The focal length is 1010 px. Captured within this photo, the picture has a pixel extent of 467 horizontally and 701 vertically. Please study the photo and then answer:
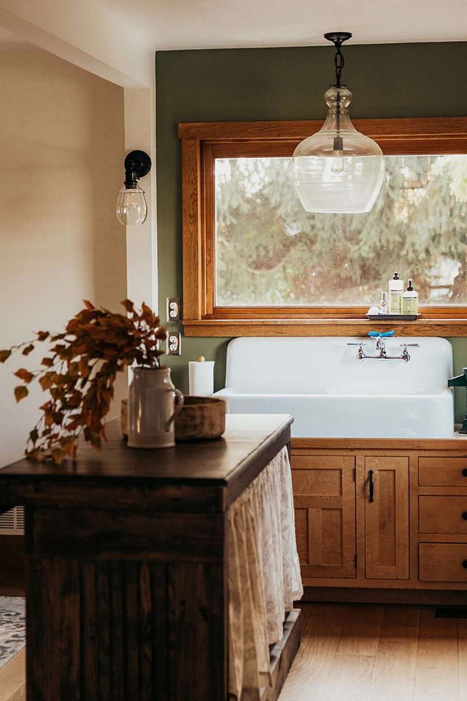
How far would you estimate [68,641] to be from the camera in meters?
2.51

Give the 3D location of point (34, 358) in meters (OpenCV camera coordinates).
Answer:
(-0.98, 0.04, 4.95)

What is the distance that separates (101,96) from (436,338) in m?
1.96

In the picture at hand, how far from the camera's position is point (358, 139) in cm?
433

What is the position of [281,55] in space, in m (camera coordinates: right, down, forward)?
(0.22, -1.37, 4.69)

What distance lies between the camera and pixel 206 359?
488cm

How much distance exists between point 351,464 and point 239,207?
1.43 metres

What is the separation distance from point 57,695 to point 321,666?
128 cm

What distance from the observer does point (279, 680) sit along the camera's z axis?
326cm

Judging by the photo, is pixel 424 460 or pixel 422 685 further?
pixel 424 460

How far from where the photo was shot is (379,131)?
462 centimetres

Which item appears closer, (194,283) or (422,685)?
(422,685)

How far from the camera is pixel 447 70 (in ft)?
15.0

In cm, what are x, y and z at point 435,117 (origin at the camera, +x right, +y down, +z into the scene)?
(92, -106, 458)

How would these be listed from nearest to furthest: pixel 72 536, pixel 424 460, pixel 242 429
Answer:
pixel 72 536, pixel 242 429, pixel 424 460

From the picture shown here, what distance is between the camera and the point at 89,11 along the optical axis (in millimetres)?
3875

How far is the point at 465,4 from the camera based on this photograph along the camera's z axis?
3.88 metres

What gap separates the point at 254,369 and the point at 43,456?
2.30 metres

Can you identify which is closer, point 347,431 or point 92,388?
point 92,388

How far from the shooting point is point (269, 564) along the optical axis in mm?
3018

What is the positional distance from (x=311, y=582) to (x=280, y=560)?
3.41 feet

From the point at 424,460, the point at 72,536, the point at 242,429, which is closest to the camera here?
the point at 72,536

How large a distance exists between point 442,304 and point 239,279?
0.97 metres
